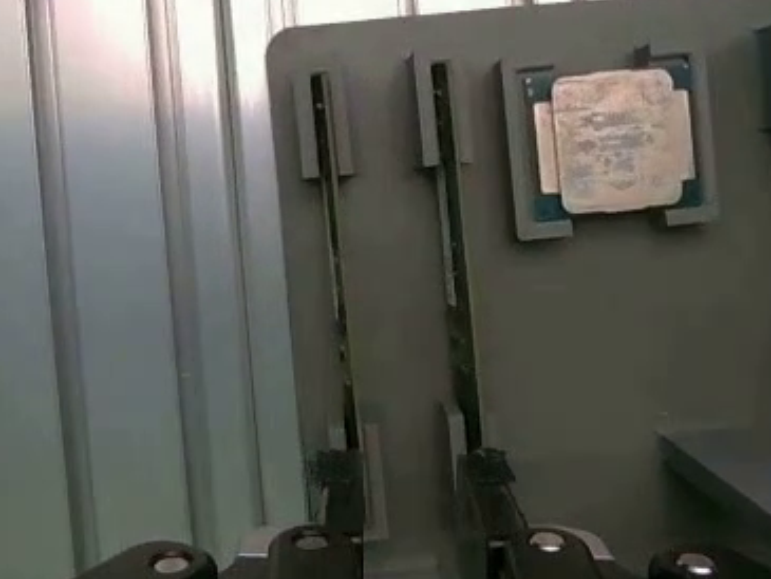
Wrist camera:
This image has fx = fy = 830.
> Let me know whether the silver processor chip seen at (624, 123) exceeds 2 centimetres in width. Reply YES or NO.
YES
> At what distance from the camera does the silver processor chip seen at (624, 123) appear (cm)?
Approximately 25.7 centimetres.
